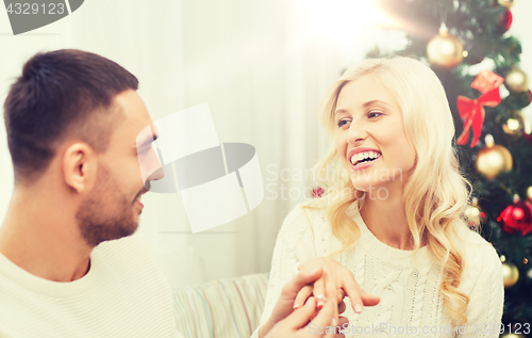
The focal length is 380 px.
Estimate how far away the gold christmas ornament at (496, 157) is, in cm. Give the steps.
Opposite edges: (484, 140), (512, 165)
Physical span ≈ 14.8 cm
Span in pixels = sqrt((512 - 484)^2 + (165 - 140)^2) = 38 px
Depth = focal length * physical span / span in pixels = 380 * 14.8 / 38 = 148.0 cm
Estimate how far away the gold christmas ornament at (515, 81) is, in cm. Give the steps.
Opposite edges: (516, 67), (516, 92)
Physical span ≈ 9.9 cm
Span in pixels = 92 - 67 = 25 px
Depth = focal length * physical span / span in pixels = 380 * 9.9 / 25 = 150.5 cm
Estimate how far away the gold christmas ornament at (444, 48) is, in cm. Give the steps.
Opposite edges: (443, 22), (443, 69)
Physical span ≈ 17.7 cm
Span in pixels = 69 - 22 = 47 px
Depth = focal length * physical span / span in pixels = 380 * 17.7 / 47 = 143.1 cm
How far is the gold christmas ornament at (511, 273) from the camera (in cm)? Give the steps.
Opposite edges: (505, 262), (507, 287)
Physical span ≈ 10.1 cm
Span in pixels = sqrt((507 - 505)^2 + (287 - 262)^2) = 25 px
Depth = focal length * physical span / span in pixels = 380 * 10.1 / 25 = 153.5 cm
